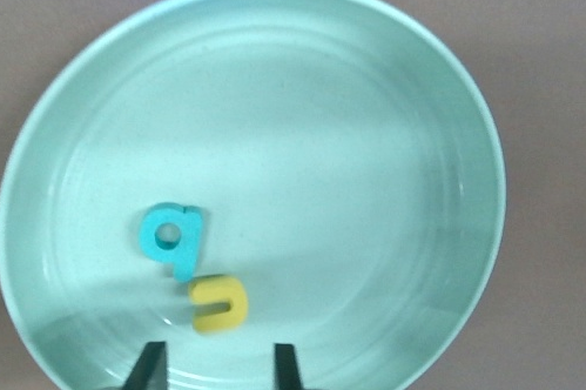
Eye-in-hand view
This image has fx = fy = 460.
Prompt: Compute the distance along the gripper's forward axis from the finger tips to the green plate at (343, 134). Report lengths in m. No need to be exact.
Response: 0.03 metres

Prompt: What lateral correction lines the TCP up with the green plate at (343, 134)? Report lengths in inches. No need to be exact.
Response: 2 inches right

